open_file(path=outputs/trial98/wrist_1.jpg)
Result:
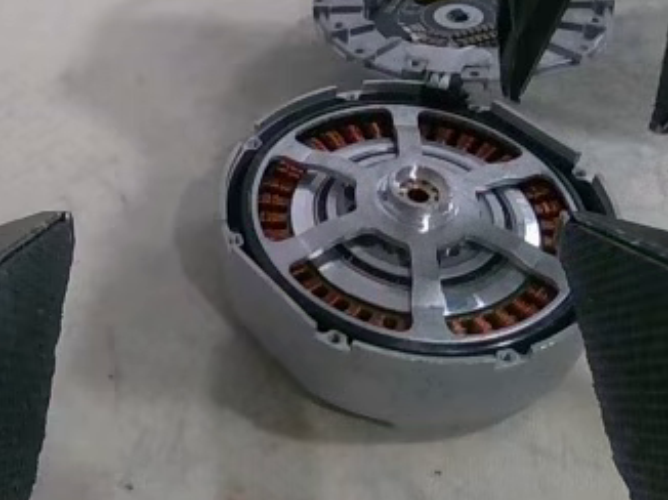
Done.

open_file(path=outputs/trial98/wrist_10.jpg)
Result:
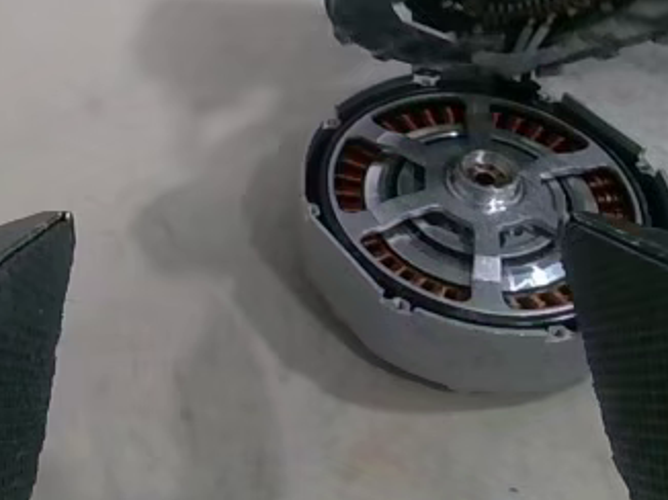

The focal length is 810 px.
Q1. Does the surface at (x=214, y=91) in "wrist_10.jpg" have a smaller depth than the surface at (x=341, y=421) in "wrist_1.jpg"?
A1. no

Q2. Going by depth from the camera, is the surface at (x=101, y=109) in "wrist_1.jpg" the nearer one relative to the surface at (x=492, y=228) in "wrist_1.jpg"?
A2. no

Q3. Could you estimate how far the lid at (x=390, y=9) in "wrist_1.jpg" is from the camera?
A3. ~10.1 inches

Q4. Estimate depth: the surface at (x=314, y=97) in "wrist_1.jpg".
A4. ~8.6 inches

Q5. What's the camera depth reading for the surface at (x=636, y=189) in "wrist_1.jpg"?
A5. ~9.2 inches

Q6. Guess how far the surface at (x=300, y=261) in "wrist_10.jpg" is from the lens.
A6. ~8.1 inches

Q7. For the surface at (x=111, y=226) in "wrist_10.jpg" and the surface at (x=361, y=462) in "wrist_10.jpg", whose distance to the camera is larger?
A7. the surface at (x=111, y=226) in "wrist_10.jpg"

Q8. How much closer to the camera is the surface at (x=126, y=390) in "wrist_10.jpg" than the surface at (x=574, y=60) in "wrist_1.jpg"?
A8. 2.1 inches

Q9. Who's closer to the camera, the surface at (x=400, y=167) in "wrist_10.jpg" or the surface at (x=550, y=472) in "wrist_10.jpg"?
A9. the surface at (x=550, y=472) in "wrist_10.jpg"

